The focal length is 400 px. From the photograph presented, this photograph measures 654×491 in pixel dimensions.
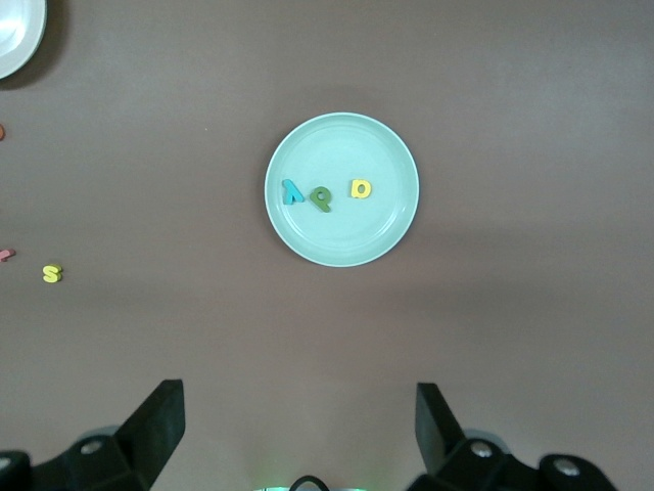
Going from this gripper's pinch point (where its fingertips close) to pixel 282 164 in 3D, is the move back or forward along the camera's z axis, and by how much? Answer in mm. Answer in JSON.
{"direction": "forward", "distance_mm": 345}

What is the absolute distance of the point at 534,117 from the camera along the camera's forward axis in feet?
1.699

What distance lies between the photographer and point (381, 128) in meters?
0.490

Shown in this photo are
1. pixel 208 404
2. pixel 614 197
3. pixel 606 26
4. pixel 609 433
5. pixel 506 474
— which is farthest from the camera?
pixel 609 433

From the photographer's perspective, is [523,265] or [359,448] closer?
[523,265]

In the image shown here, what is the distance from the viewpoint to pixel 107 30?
471mm

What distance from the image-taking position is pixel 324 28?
0.481 m

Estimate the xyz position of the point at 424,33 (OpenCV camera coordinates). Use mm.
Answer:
(118, -265, 487)

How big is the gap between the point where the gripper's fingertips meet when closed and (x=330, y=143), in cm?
39.7

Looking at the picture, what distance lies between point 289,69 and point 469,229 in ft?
1.056

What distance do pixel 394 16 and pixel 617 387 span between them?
65.6cm

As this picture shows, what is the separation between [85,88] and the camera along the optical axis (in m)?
0.487

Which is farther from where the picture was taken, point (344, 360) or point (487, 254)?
point (344, 360)

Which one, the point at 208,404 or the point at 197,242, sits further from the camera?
the point at 208,404

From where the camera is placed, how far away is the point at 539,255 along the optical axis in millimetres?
568

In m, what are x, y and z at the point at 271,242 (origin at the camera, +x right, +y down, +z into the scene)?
(-0.081, -0.006, 0.548)

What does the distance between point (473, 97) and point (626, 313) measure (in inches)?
16.07

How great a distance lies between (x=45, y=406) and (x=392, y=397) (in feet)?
1.764

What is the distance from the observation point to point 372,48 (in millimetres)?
489

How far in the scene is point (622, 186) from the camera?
1.794 feet

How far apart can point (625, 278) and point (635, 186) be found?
5.39 inches

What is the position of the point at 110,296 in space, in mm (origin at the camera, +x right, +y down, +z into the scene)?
(-312, 70, 560)

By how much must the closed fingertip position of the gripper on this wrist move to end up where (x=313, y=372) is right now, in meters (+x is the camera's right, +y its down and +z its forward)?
(-0.014, 0.132, 0.441)

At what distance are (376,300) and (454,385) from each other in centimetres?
19.4

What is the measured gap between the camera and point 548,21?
0.489 m

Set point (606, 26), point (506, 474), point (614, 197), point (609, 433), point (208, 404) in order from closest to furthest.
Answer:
point (506, 474) → point (606, 26) → point (614, 197) → point (208, 404) → point (609, 433)

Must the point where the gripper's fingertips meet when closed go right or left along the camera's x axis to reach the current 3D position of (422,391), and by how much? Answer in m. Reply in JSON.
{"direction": "right", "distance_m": 0.045}
